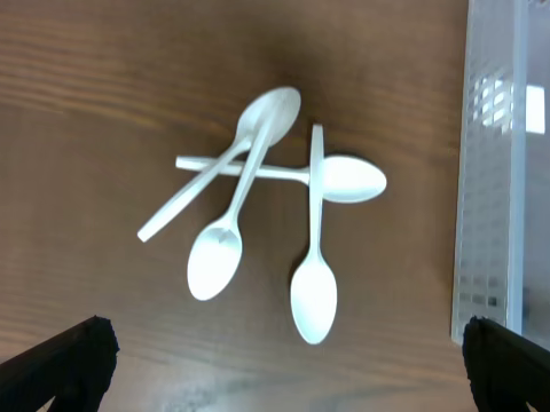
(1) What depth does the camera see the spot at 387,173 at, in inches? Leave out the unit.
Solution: 12.4
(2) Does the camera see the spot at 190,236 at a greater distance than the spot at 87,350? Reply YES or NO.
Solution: YES
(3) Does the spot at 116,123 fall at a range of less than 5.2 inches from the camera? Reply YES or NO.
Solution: NO
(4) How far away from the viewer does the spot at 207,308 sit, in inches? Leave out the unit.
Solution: 11.3
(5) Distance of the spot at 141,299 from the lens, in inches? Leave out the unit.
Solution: 11.2
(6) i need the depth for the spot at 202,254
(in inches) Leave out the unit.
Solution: 11.1
